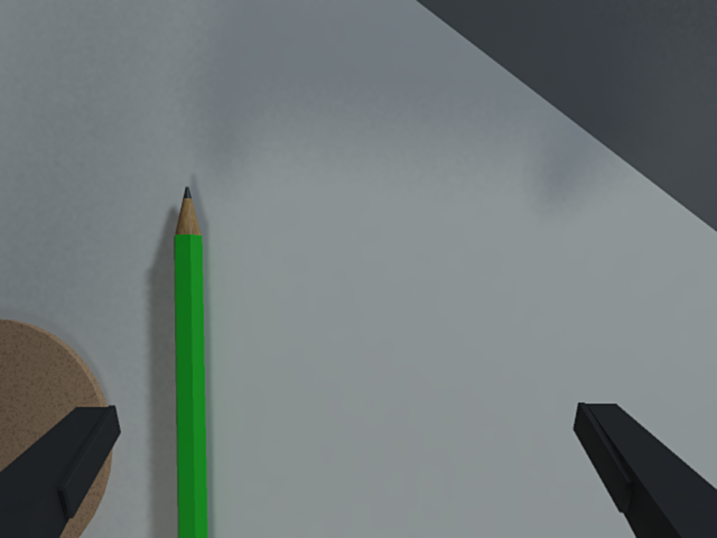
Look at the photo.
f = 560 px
sideways move to the pencil located at (189, 374)	54 millimetres to the left
in-plane offset from the gripper's centerline to point (278, 52)	25 millimetres to the left; 72 millimetres up
Gripper-view vertical move to point (416, 19)	up
TCP to the pencil located at (189, 374) along tool axis	57 millimetres
left or right from the jaws to point (416, 19)	right
left or right from the jaws to point (117, 467)	left
TCP to point (416, 19) along tool axis	120 millimetres
